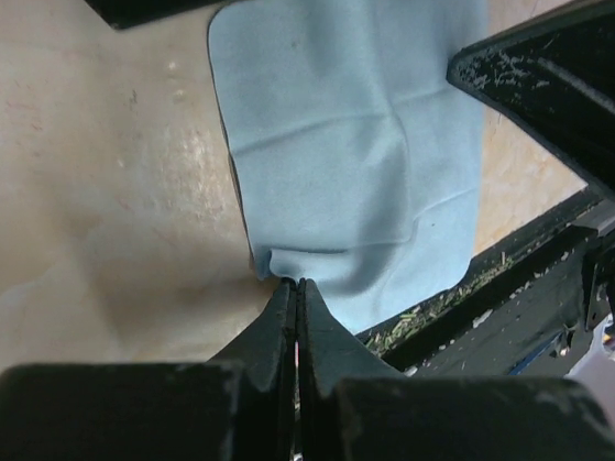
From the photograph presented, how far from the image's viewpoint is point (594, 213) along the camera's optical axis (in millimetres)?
336

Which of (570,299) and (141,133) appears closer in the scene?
(141,133)

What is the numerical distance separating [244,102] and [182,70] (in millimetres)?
20

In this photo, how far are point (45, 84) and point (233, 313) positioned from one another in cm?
8.4

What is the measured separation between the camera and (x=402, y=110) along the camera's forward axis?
6.47 inches

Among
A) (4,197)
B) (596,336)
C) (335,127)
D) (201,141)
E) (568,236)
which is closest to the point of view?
(4,197)

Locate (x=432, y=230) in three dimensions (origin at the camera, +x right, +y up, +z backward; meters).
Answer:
(0.056, 0.000, -0.195)

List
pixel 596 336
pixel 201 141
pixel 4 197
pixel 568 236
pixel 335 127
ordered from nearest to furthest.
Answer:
pixel 4 197, pixel 201 141, pixel 335 127, pixel 568 236, pixel 596 336

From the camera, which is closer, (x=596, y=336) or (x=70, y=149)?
(x=70, y=149)

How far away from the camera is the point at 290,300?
0.402ft

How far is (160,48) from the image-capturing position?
0.11m

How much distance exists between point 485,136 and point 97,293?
0.18 m

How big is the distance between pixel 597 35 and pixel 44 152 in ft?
0.50

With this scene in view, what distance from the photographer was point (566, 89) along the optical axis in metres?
0.14

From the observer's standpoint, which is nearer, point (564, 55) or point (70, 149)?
point (70, 149)

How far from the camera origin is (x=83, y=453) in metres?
0.03

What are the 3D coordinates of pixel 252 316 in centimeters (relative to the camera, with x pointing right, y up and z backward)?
(-1.9, -2.9, -14.7)

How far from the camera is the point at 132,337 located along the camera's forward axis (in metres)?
0.12

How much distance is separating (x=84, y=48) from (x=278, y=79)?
54 mm

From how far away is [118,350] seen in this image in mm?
121

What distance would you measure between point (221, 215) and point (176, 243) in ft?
0.05

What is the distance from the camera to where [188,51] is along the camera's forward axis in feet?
0.37

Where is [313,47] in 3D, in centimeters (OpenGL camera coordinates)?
(0.2, 5.7, -13.4)
